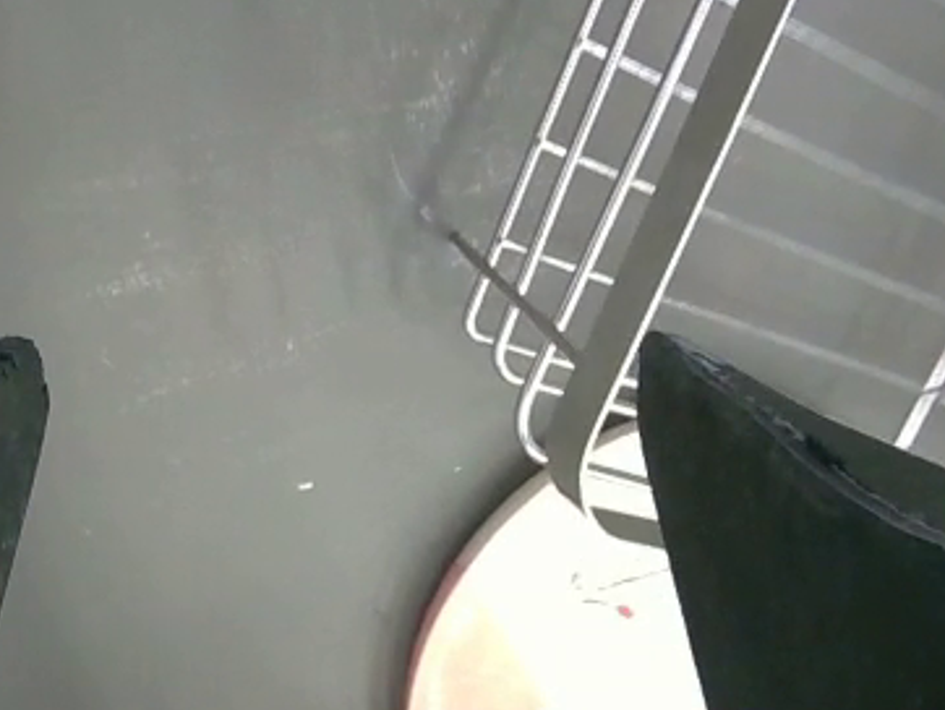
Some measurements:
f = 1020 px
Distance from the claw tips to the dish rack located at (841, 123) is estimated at 0.27 m.
